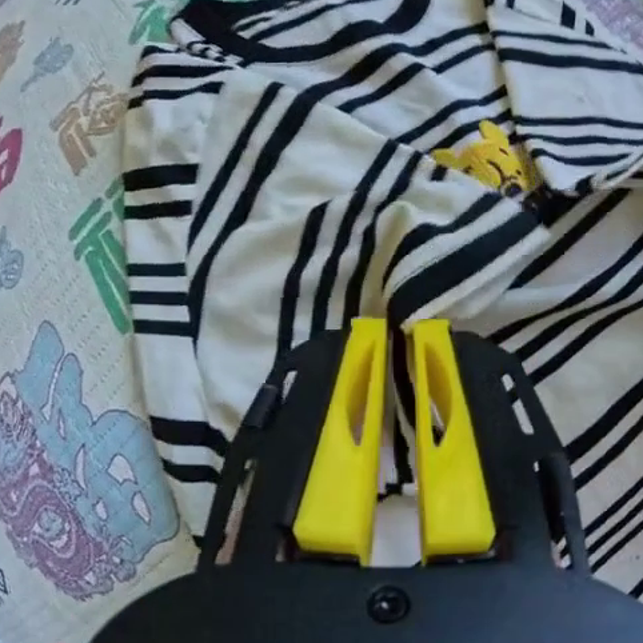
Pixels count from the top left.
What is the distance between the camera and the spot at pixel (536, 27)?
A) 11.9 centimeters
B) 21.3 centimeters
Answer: B
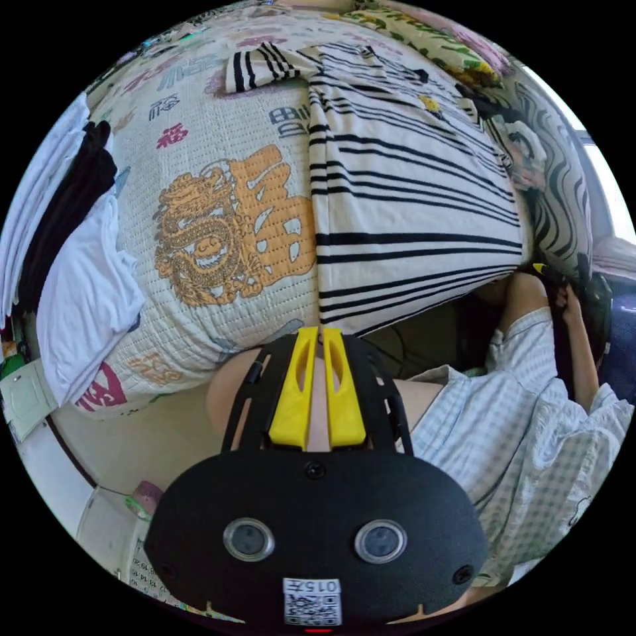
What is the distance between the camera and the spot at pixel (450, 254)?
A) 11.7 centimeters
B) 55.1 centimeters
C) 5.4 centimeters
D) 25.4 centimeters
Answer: D
